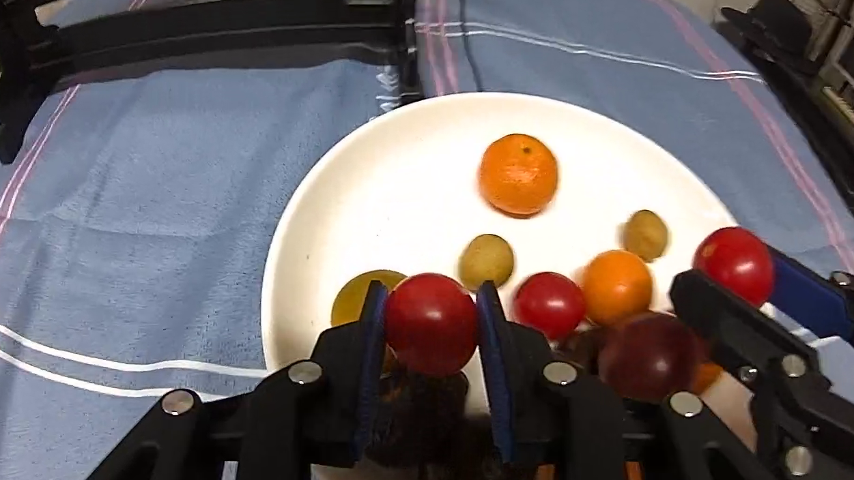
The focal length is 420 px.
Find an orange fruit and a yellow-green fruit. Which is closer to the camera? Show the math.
Orange fruit: at (517, 171), depth ≈ 20.8 cm
Yellow-green fruit: at (487, 258), depth ≈ 18.0 cm
Compare the depths: 18.0 < 20.8
Answer: yellow-green fruit
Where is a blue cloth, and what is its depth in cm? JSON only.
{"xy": [104, 264], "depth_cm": 17.3}
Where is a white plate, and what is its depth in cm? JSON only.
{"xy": [392, 199], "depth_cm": 21.3}
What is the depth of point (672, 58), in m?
0.399
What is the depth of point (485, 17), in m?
0.386
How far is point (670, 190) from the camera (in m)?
0.231
